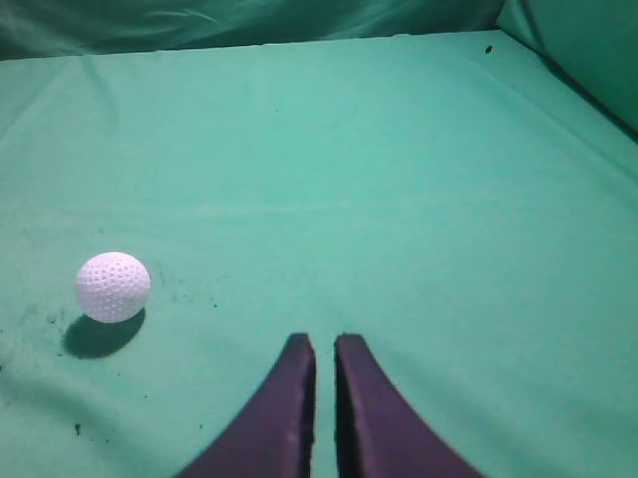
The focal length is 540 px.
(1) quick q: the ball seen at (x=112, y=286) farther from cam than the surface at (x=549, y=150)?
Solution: nope
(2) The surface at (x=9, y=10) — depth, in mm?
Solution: about 668 mm
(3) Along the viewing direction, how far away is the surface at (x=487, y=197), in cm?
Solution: about 39.0 cm
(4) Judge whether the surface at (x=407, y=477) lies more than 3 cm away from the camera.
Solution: yep
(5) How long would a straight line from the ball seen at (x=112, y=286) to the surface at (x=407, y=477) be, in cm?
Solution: about 26.0 cm
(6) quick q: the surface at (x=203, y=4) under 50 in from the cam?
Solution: yep
